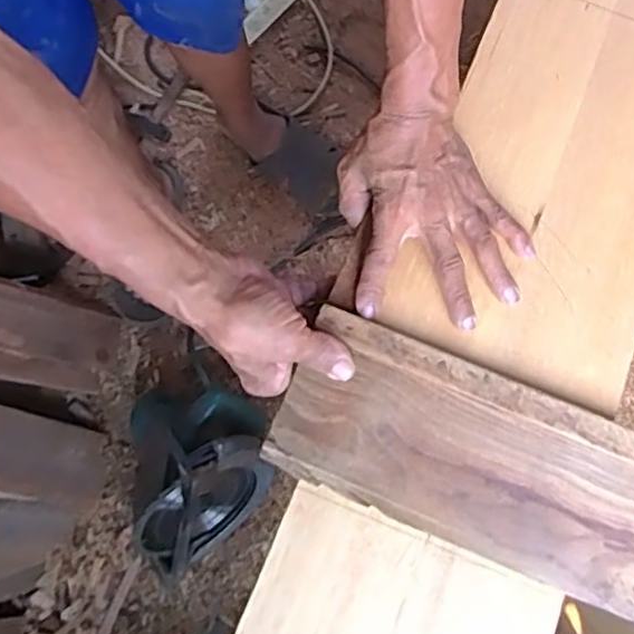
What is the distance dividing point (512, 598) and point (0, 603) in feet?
3.142

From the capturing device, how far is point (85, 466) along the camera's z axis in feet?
3.745

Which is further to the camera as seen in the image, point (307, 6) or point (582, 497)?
point (307, 6)

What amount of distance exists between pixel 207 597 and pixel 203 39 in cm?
78.3

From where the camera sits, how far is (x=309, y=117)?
1217 mm

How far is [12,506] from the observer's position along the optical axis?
1.122 m

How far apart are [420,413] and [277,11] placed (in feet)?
3.169

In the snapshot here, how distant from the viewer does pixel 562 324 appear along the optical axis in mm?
509

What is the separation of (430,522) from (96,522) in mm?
806

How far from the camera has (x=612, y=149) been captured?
521 mm

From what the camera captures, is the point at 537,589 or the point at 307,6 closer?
the point at 537,589

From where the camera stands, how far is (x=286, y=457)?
0.509 meters

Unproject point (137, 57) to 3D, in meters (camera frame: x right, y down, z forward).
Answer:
(-0.331, -0.489, 1.245)

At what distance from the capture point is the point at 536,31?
21.20 inches

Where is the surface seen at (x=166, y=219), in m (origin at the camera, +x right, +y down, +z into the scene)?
(-0.096, -0.067, 0.452)

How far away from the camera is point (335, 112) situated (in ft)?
3.999

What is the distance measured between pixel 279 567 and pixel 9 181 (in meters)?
0.309

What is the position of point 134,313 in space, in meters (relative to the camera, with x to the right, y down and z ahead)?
(-0.290, -0.018, 1.170)

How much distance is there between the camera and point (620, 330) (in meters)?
0.502

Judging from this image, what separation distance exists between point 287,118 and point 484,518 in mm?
859
